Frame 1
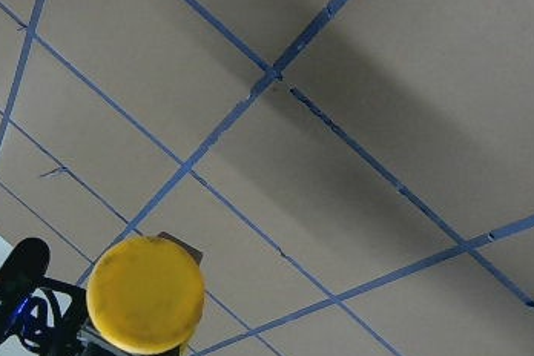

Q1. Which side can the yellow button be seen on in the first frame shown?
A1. Left

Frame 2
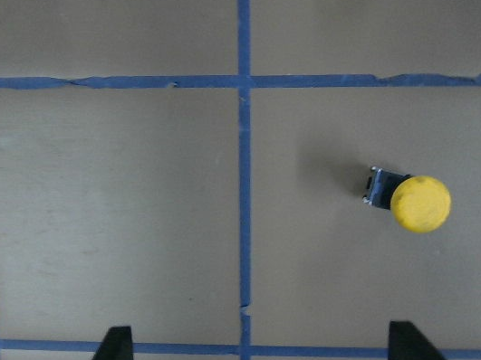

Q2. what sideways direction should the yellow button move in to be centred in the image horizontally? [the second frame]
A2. Left

